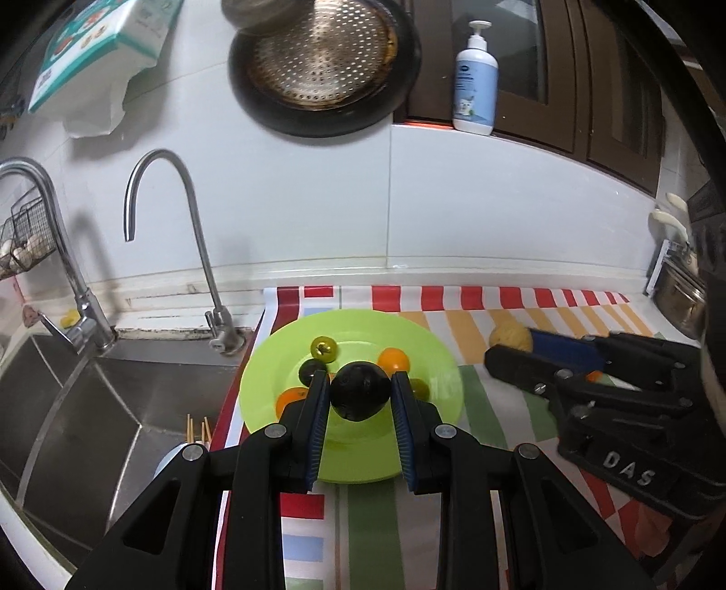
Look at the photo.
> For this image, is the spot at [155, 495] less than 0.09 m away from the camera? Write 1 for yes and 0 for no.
1
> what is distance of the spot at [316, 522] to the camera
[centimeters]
16.3 cm
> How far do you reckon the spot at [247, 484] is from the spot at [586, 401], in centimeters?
11.1 cm
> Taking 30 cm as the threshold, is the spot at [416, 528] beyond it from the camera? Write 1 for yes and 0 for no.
0
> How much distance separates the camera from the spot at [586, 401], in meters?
0.071 m
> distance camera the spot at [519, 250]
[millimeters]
398 mm
